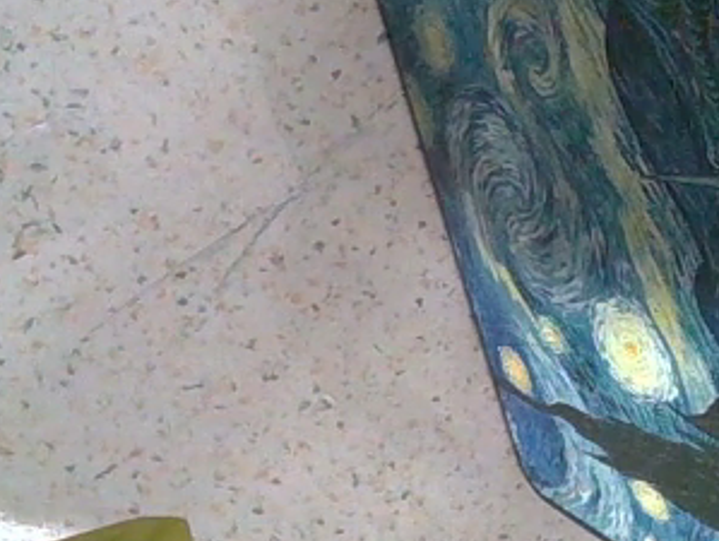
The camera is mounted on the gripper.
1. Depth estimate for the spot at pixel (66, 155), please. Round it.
26 cm
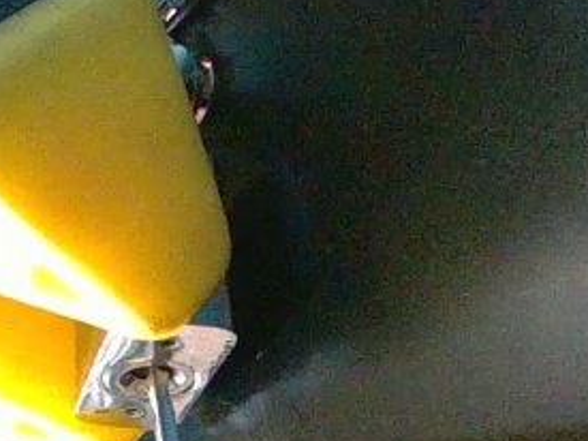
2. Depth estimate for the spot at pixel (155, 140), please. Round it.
9 cm
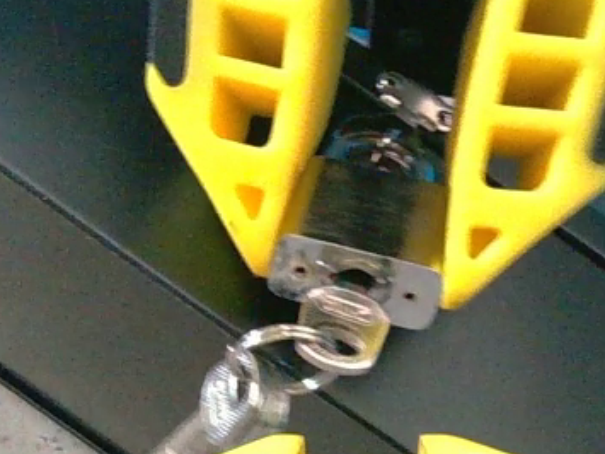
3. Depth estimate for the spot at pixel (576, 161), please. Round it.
10 cm
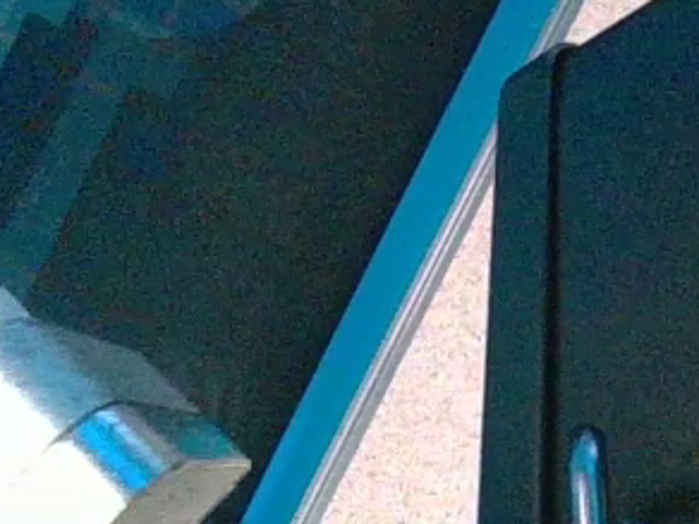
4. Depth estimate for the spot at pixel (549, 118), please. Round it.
18 cm
